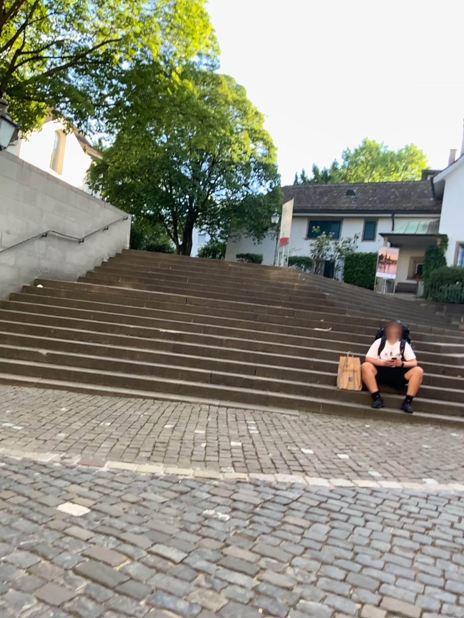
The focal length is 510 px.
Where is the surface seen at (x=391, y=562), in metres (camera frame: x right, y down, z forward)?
(0.84, 1.36, 2.67)

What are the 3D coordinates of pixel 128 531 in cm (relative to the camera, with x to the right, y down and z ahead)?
(-56, 124, 275)

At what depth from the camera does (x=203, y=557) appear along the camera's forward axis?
99.1 inches

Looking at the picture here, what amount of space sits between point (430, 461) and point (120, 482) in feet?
9.24

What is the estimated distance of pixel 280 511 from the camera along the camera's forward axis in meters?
3.23

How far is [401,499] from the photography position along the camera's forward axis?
12.0 ft

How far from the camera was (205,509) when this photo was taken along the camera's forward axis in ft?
10.4

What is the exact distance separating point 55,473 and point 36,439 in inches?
32.0

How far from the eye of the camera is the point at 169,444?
4.45 m

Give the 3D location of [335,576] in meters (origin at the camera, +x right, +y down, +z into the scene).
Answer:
(0.50, 1.32, 2.46)

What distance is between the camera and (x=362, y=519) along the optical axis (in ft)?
10.6

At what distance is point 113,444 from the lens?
4.29 metres

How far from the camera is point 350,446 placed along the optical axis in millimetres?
4879

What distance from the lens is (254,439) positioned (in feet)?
15.9
